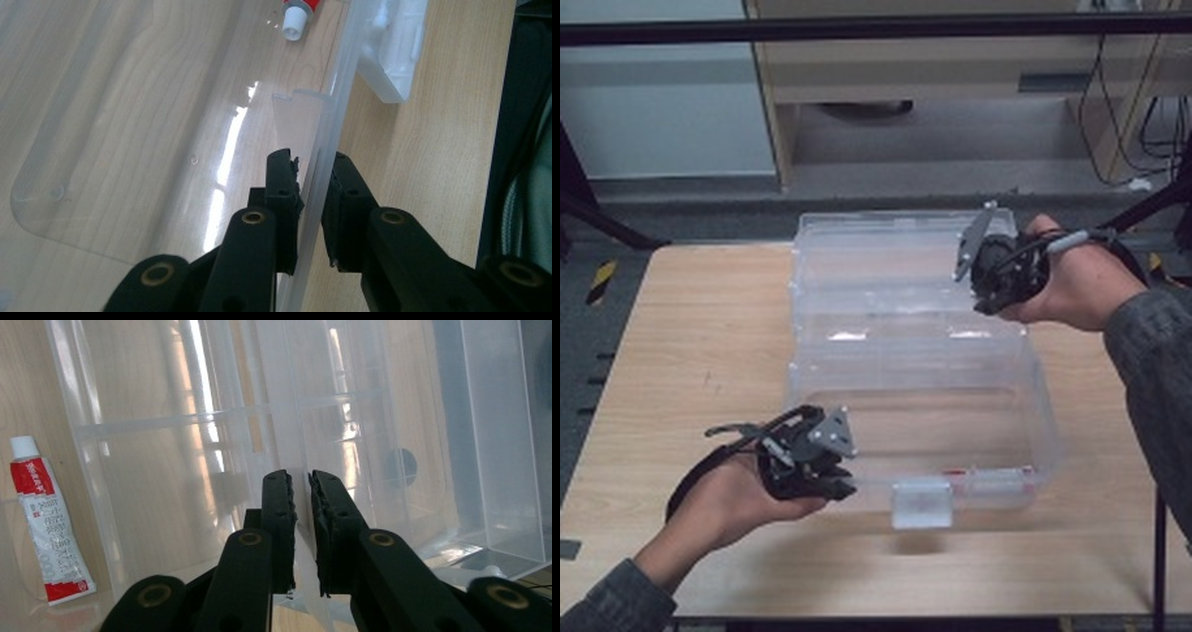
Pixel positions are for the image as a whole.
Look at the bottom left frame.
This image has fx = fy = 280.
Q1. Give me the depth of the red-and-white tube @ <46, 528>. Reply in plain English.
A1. The camera sees the red-and-white tube @ <46, 528> at a depth of 221mm.

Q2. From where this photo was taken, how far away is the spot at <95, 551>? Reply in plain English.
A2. The estimated depth of the spot at <95, 551> from the camera is 244mm.

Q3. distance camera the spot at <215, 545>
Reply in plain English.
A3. From the lens, the spot at <215, 545> is about 279mm away.

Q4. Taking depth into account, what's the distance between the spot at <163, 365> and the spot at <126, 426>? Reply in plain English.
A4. Between the spot at <163, 365> and the spot at <126, 426>, the distance is 67mm.

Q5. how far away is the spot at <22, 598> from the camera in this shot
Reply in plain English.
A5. In camera coordinates, the spot at <22, 598> has a depth of 226mm.

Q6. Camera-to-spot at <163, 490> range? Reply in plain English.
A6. The scene depth at the spot at <163, 490> is 263mm.

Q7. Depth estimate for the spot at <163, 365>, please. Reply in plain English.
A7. The depth of the spot at <163, 365> is 262mm.

